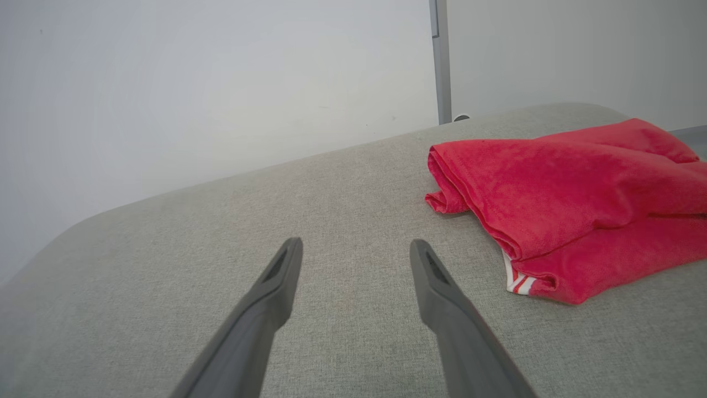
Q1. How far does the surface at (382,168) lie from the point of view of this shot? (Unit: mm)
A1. 361 millimeters

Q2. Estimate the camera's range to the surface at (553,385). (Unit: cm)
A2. 15.4 centimeters

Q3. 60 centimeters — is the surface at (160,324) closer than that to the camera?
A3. yes

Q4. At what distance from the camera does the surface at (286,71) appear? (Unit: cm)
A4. 57.9 centimeters

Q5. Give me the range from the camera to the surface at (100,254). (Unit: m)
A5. 0.403 meters

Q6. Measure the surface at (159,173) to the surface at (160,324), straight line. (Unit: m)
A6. 0.622 meters

